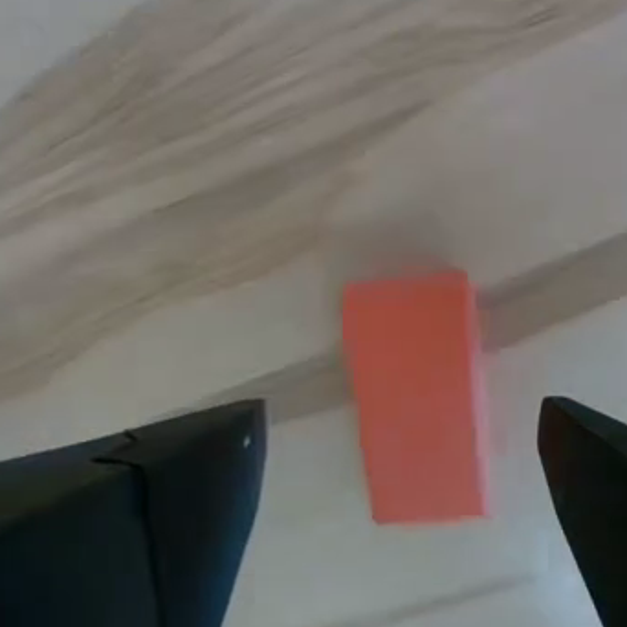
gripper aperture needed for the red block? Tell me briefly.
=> Looks like 1.2 in.
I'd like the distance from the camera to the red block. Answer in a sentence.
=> That's 5.5 in.
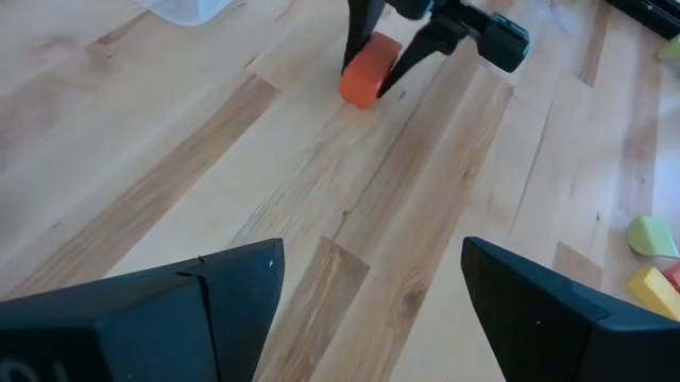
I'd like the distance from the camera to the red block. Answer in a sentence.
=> That's 11.0 in.
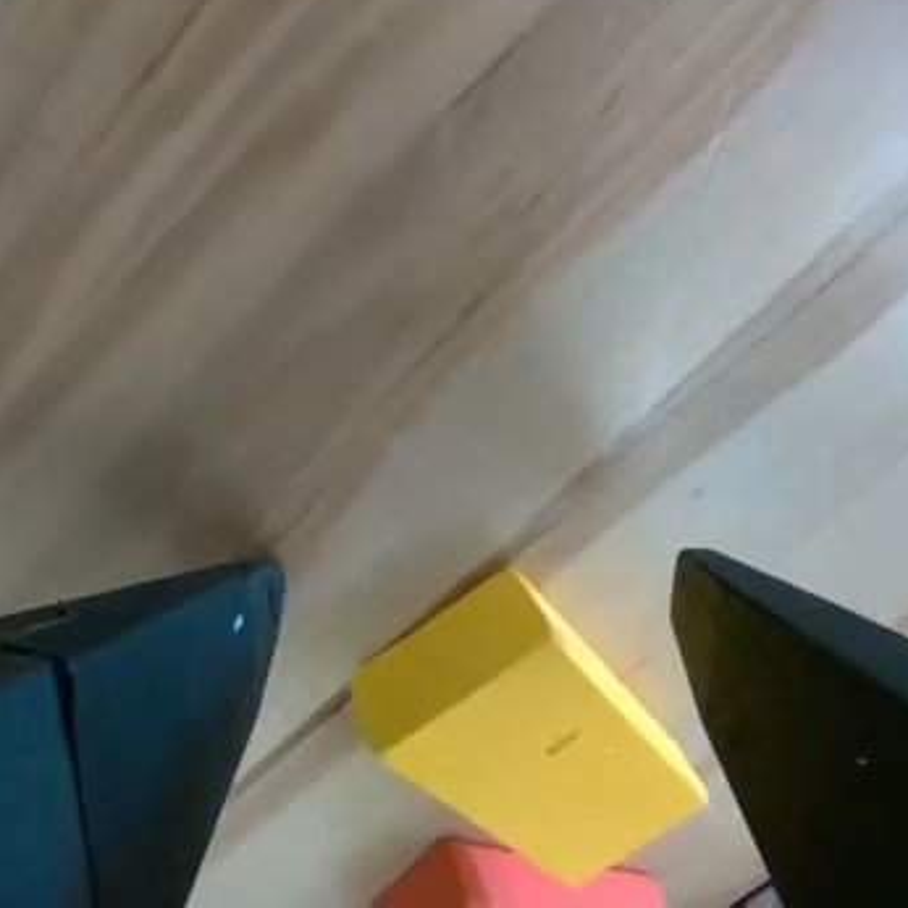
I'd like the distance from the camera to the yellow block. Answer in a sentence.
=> That's 4.4 in.
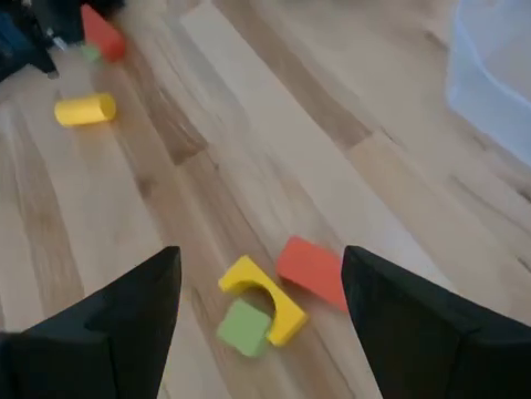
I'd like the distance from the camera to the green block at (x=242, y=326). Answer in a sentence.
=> That's 9.8 in.
